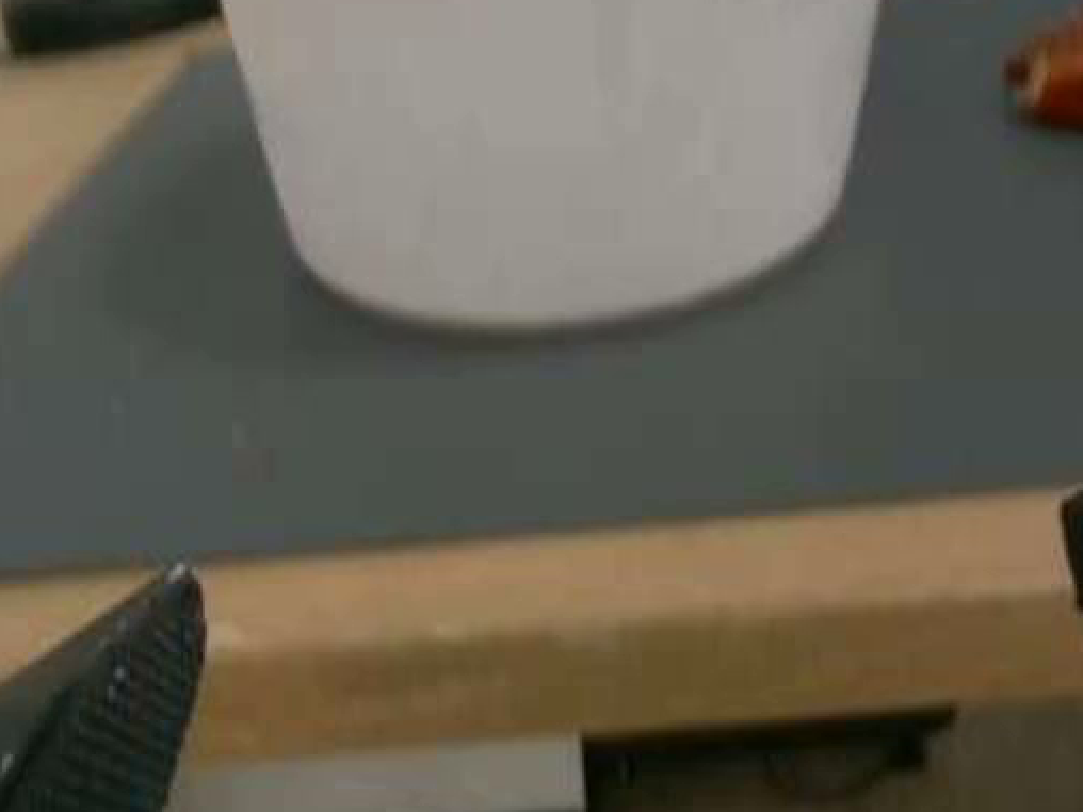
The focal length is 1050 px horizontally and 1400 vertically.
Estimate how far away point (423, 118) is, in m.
0.279
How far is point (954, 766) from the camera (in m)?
1.235
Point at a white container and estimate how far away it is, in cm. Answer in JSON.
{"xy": [557, 20], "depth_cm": 26.2}
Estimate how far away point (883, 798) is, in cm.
121.1
